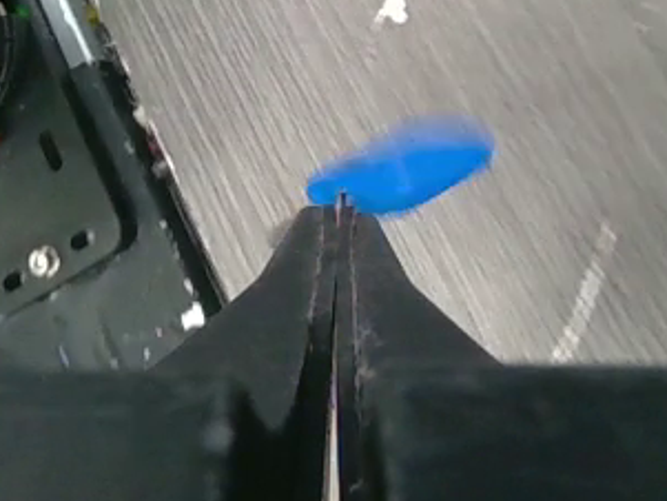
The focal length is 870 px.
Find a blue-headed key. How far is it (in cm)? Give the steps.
Position in the image: (402, 176)
Edge pixels: (382, 137), (419, 207)
Apparent size = √((419 - 382)² + (207 - 137)²) = 79 px
Actual size ≈ 2.6 cm
Distance = focal length × actual size / apparent size = 870 × 2.6 / 79 = 28.6 cm
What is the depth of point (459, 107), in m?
0.274
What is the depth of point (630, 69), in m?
0.256
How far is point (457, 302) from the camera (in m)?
0.273
